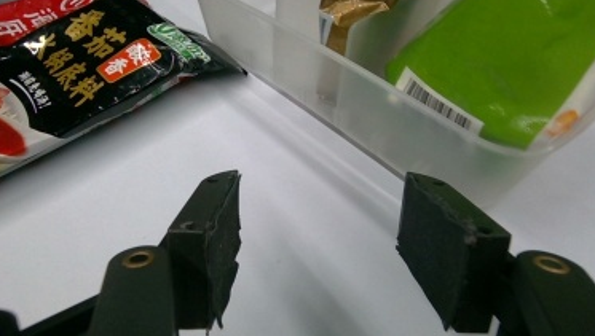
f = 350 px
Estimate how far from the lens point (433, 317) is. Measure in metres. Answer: ~0.136 metres
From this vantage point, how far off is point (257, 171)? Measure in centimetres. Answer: ~18.0 centimetres
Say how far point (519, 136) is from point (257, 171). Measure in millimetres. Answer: ~114 millimetres
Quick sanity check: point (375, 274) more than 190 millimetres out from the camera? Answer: No
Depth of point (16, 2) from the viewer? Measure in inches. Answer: ~9.0 inches
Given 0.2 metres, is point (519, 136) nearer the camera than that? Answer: Yes
